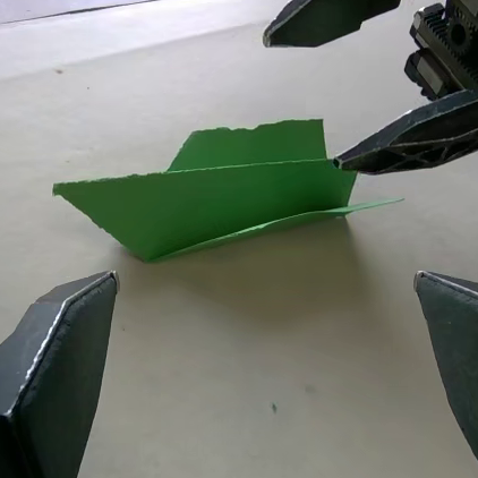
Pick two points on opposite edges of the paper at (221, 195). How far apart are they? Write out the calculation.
Physical span: about 5.4 cm
Opposite edges: (206, 130), (232, 240)
Span in the image = sqrt((232 - 206)^2 + (240 - 130)^2) = 113 px
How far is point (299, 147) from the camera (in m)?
0.22
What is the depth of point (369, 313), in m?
0.20
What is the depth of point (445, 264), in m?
0.23
